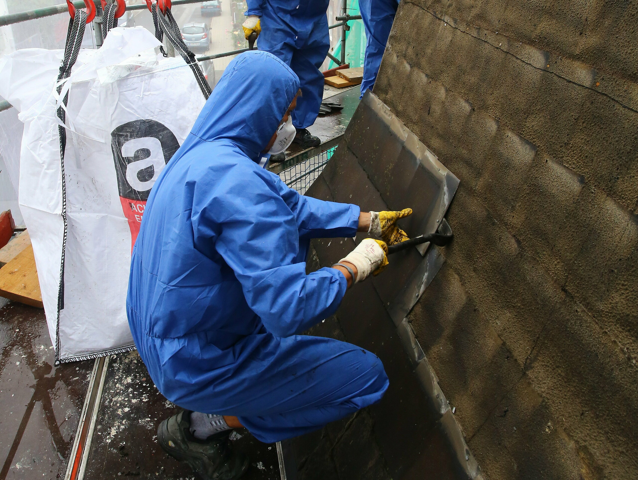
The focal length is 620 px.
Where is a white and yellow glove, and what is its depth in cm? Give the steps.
Position in the image: (368, 258)
Endpoints: (355, 279), (384, 244)
Size in pixels = √((384 − 355)² + (279 − 244)²) = 45 px
Real size ≈ 12.7 cm
Distance from the camera = focal length × real size / size in pixels = 620 × 12.7 / 45 = 175.0 cm
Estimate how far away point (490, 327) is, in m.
1.503
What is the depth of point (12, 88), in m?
2.210
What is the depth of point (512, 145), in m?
1.536
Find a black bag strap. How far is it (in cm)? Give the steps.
Position in the image: (65, 72)
Endpoints: (55, 361), (78, 9)
Size in pixels = √((78 − 55)² + (361 − 9)²) = 353 px
Real size ≈ 125.6 cm
Distance from the camera = focal length × real size / size in pixels = 620 × 125.6 / 353 = 220.6 cm
